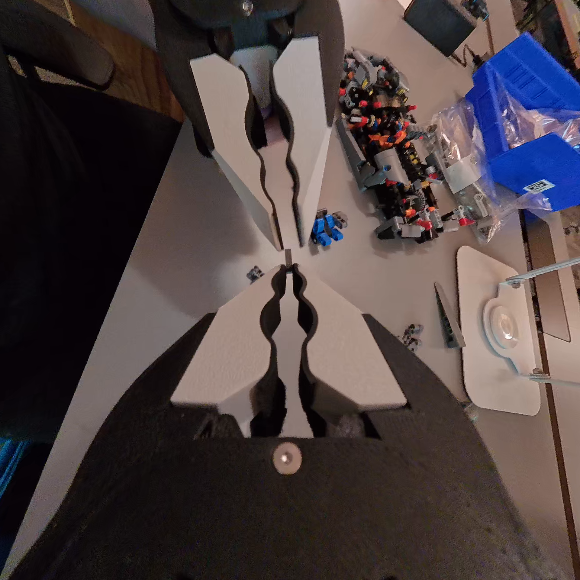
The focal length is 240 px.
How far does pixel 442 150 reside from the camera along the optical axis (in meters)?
0.384

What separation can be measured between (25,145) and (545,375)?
597 millimetres

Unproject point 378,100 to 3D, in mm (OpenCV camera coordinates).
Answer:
(109, -233, 299)

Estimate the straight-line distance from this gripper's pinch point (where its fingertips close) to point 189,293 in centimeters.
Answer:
9.8

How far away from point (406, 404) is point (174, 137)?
1.257 feet

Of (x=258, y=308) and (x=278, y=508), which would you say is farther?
(x=258, y=308)

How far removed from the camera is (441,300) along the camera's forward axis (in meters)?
0.317

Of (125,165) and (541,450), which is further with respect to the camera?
(541,450)

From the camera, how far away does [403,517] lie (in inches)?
1.65

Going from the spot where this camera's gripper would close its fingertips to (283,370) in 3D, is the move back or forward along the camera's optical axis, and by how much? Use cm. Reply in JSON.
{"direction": "forward", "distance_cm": 6.6}

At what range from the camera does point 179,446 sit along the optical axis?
0.168 ft

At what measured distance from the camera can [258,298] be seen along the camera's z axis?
0.103 metres

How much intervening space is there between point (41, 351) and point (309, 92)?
0.299 meters

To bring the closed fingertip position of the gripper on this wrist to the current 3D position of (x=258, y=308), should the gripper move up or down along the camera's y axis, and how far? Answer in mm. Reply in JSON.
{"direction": "down", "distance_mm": 22}

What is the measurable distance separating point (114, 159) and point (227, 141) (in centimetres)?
22.7

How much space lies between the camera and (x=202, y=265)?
210mm

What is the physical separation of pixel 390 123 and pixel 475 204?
199 millimetres

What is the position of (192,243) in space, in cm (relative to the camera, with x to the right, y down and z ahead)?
(-8.4, -4.1, 21.1)

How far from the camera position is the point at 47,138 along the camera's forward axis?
0.199m

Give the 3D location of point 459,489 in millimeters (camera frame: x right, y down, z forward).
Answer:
(32, 37, 46)

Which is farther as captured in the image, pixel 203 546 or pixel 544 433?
pixel 544 433

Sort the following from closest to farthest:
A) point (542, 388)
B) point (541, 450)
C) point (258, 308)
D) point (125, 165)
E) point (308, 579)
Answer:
point (308, 579) < point (258, 308) < point (125, 165) < point (541, 450) < point (542, 388)

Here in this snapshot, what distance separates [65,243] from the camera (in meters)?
0.208

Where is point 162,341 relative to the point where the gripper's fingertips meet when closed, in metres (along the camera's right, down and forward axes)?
(-0.097, 0.054, 0.032)

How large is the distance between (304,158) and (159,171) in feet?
0.752

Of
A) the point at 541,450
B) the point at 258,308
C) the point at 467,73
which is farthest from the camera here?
the point at 467,73

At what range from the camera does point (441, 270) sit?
340mm
